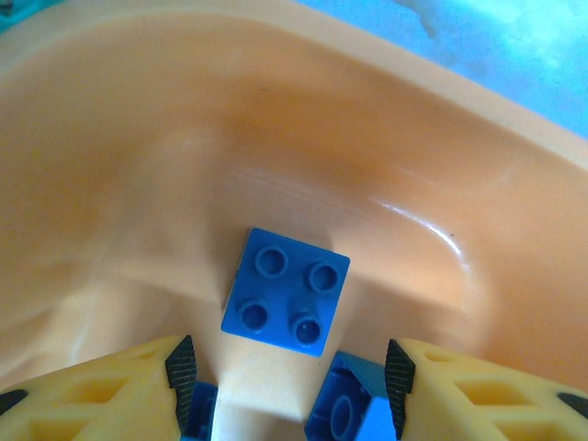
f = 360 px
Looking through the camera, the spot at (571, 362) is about 10.2 centimetres away.
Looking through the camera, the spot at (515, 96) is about 13.8 centimetres away.
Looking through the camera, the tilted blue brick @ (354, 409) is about 10.6 centimetres away.
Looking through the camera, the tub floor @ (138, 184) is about 11.1 centimetres away.
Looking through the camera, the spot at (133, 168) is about 10.8 centimetres away.
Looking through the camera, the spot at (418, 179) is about 10.9 centimetres away.
